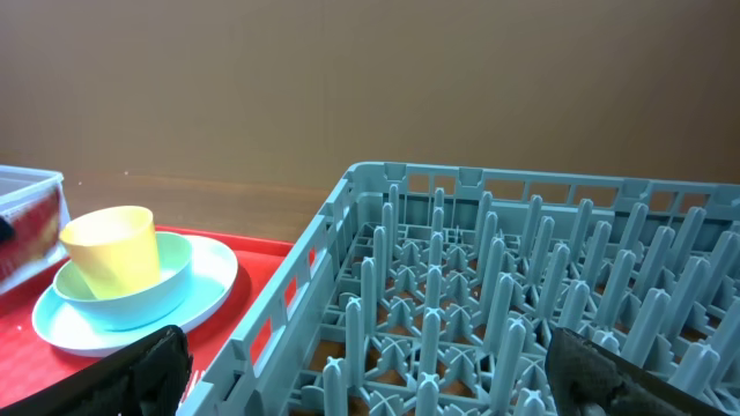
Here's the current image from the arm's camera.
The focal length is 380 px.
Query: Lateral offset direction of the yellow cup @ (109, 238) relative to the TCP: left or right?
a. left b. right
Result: a. left
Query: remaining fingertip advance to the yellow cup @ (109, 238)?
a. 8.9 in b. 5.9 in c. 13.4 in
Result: a. 8.9 in
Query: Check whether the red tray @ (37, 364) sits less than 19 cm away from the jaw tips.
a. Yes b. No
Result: b. No
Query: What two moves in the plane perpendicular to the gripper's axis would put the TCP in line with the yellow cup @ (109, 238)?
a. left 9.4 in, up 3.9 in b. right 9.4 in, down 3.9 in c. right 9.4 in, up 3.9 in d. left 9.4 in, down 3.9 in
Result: d. left 9.4 in, down 3.9 in
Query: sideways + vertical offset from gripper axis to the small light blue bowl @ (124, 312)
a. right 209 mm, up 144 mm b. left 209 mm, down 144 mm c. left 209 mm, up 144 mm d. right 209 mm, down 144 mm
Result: b. left 209 mm, down 144 mm
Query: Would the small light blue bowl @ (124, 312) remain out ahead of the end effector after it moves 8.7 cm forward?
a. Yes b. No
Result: a. Yes
